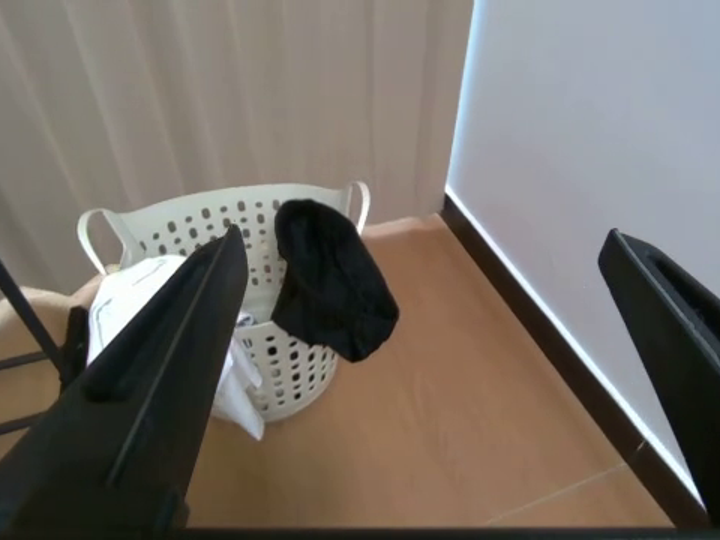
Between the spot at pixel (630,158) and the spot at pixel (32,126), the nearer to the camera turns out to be the spot at pixel (630,158).
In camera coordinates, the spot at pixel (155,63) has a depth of 94.3 centimeters.
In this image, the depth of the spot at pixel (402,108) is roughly 116.6 centimeters.
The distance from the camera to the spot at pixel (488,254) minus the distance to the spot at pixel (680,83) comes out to 58.3 centimeters.
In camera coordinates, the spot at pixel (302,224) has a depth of 77.6 centimeters.
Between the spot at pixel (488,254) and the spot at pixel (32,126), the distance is 101.3 centimeters.
